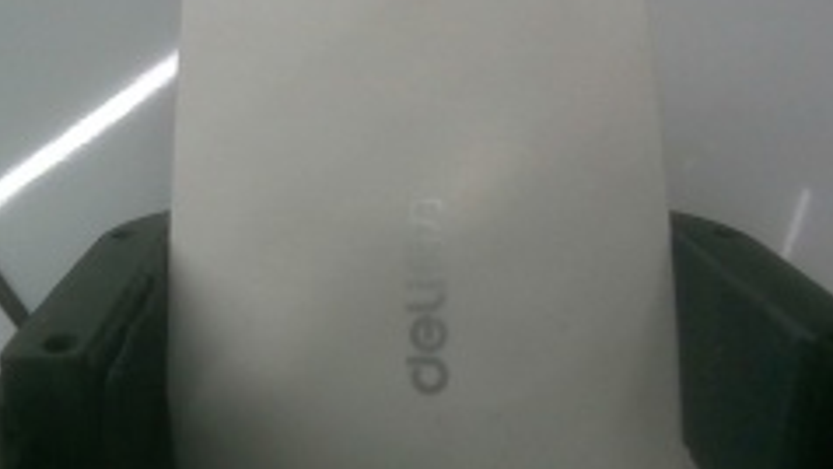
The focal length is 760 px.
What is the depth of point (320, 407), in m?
0.09
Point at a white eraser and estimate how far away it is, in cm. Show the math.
Position in the image: (421, 383)
Edge pixels: (173, 236), (666, 236)
Size in pixels = 666 - 173 = 493 px
Real size ≈ 5.9 cm
Distance = focal length · real size / size in pixels = 760 · 5.9 / 493 = 9.1 cm
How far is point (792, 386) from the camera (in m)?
0.07
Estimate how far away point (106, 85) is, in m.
0.13
